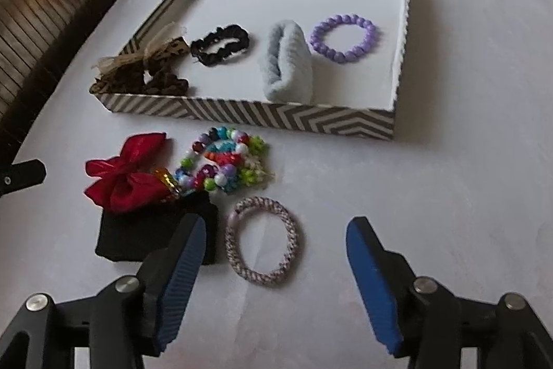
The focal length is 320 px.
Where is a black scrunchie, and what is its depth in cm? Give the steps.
Position in the image: (233, 31)
Endpoints: (195, 57), (246, 31)
Size in the image = √((246 - 195)² + (57 - 31)²) = 57 px
Physical size ≈ 6.4 cm
Depth = focal length × physical size / size in the image = 320 × 6.4 / 57 = 35.9 cm
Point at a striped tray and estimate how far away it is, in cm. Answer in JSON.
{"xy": [369, 123], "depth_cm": 21.5}
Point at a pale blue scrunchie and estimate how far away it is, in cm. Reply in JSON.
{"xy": [285, 61], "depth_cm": 24.4}
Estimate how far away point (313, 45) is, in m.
0.299
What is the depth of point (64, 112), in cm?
40.4
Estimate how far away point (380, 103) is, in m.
0.247
